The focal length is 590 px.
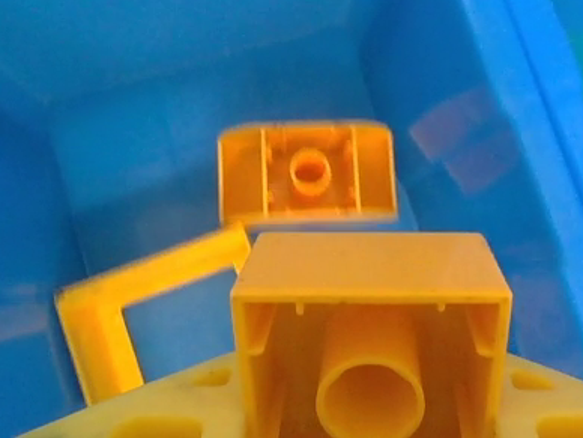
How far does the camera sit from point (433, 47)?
159mm

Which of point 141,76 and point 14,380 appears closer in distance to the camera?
point 14,380

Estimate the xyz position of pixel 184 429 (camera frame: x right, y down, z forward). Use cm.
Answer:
(-1.2, 2.5, 7.4)

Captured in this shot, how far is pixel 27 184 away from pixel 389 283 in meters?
0.170

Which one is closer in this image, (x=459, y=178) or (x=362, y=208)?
(x=459, y=178)

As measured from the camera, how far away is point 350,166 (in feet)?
0.647

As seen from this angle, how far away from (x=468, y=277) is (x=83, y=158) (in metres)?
0.199

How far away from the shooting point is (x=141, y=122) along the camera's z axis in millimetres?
237

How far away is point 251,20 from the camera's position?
208 mm

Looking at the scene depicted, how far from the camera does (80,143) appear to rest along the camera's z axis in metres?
0.236

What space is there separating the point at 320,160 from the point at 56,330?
0.324ft

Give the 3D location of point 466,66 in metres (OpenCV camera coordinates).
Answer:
(0.044, -0.038, 0.142)

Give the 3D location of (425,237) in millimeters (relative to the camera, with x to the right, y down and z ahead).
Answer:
(18, 2, 76)

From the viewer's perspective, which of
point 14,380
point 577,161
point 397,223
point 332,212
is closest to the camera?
point 577,161

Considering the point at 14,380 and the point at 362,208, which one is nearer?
the point at 14,380

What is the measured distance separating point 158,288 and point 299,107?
0.289ft

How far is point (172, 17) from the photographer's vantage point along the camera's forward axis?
19.1 centimetres

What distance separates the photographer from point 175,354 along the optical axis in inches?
9.00

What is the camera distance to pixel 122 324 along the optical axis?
0.226 metres

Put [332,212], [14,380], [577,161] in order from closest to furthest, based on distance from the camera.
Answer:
[577,161] < [14,380] < [332,212]

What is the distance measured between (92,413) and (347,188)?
0.134m

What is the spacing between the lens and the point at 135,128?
237mm

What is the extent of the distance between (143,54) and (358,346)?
16.9cm
